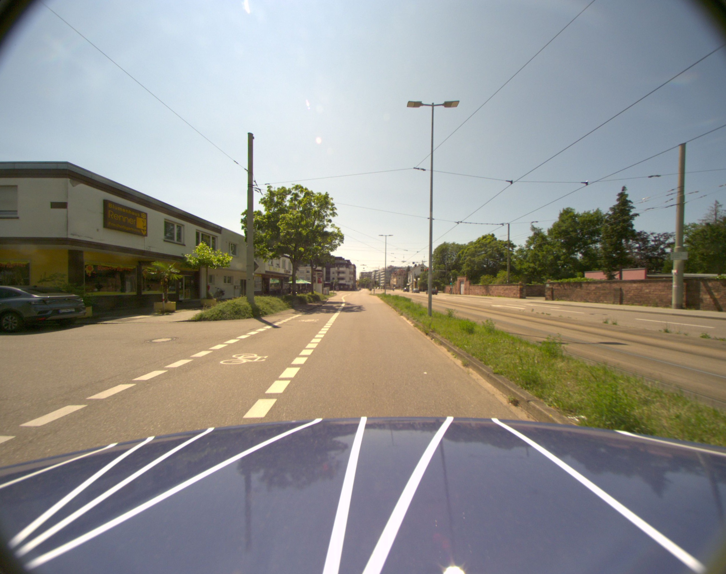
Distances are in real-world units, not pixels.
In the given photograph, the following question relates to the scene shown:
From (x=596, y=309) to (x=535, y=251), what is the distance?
1485 inches

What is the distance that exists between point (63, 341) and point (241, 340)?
541 centimetres

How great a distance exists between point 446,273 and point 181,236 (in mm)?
64745

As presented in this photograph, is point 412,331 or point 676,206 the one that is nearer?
point 412,331

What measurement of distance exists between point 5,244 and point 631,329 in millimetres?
27110

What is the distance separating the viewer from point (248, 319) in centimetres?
1307

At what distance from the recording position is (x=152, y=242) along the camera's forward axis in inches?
625

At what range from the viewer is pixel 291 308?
736 inches

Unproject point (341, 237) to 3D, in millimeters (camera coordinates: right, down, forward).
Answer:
(-1988, -4523, 22106)

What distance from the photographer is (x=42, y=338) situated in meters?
8.26

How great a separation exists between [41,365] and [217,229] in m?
19.4

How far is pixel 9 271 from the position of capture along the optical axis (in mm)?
14846

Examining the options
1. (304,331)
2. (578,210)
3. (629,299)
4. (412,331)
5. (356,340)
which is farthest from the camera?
(578,210)

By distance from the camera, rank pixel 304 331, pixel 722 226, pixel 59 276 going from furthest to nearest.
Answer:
pixel 722 226 → pixel 59 276 → pixel 304 331

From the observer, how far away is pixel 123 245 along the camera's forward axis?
1399 cm

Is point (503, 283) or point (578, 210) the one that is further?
point (578, 210)

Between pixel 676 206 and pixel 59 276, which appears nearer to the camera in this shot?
pixel 59 276

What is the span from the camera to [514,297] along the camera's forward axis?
112ft

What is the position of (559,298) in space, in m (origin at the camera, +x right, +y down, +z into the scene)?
(20.47, 0.90, 26.72)

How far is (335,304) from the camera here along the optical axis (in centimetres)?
2593

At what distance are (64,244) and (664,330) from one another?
80.9ft

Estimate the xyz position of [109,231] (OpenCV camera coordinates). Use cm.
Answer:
(-1320, -304, 1322)

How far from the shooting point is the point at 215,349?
23.1 ft
